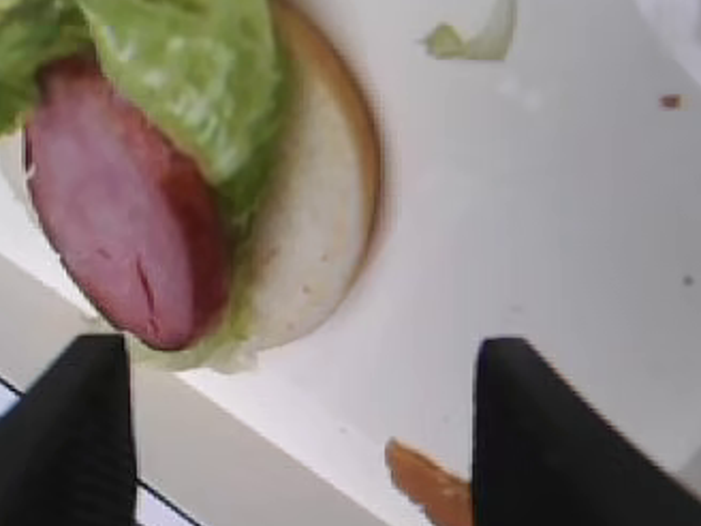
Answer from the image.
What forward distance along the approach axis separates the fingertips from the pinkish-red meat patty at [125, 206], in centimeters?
about 7.4 cm
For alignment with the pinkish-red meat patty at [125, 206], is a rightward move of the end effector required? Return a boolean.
false
